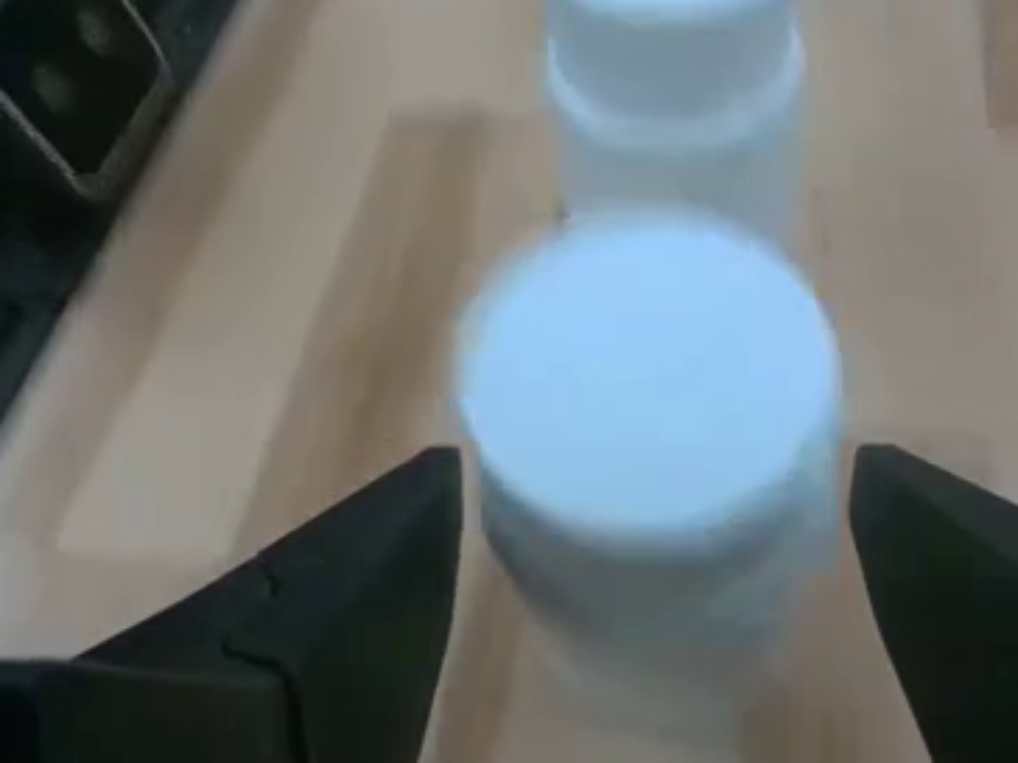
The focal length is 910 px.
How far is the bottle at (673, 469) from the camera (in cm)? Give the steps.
Actual span ~ 3.6 cm
Edges: (482, 469), (834, 469)
Span in the image = 834 - 482 = 352 px
Depth = focal length * actual span / span in the image = 910 * 3.6 / 352 = 9.3 cm
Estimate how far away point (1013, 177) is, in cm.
18.0
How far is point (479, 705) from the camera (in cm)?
13.6
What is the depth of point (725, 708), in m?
0.129
